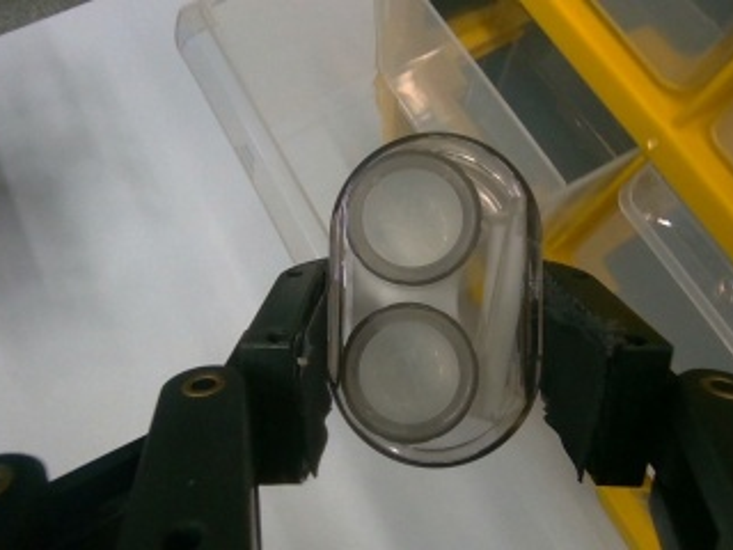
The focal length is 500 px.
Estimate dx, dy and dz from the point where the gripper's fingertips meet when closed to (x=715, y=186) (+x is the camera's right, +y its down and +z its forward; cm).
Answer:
(7.5, -2.9, 0.9)

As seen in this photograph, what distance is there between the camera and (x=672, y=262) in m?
0.140

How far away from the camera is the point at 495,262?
0.257ft

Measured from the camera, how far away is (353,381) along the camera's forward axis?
86mm

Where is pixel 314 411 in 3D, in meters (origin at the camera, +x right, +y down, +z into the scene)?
(-0.008, 0.022, 0.081)

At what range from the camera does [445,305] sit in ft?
0.262

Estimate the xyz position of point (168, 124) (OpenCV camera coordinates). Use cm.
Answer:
(-14.9, -11.3, 37.9)

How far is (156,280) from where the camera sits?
1.127 feet

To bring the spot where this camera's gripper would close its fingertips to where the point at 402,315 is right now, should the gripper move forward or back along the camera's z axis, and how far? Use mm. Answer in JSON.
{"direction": "back", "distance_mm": 31}

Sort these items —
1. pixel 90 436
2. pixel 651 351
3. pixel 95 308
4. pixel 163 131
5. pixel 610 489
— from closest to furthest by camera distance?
pixel 651 351, pixel 610 489, pixel 90 436, pixel 95 308, pixel 163 131

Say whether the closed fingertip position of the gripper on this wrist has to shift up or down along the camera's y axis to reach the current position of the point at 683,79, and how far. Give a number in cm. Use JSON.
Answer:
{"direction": "up", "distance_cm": 5.6}

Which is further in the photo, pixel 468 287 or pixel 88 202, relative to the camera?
pixel 88 202

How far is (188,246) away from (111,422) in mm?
124

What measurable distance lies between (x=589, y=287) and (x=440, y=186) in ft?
0.112

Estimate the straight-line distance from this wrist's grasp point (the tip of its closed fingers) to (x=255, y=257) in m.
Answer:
0.251

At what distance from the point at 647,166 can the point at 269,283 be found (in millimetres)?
253

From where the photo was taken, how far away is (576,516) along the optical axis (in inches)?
11.50

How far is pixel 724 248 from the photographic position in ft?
0.413

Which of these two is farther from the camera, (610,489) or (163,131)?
(163,131)

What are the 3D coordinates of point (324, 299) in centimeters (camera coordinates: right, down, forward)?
(-0.7, 0.4, 9.0)

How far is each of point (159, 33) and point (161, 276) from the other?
0.205 metres

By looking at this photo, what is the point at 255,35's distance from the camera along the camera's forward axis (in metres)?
0.208

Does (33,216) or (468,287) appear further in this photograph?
(33,216)

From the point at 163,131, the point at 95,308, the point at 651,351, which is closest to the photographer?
the point at 651,351

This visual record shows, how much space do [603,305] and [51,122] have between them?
425 millimetres

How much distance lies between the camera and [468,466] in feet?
0.991

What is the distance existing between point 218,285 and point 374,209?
28.2 centimetres
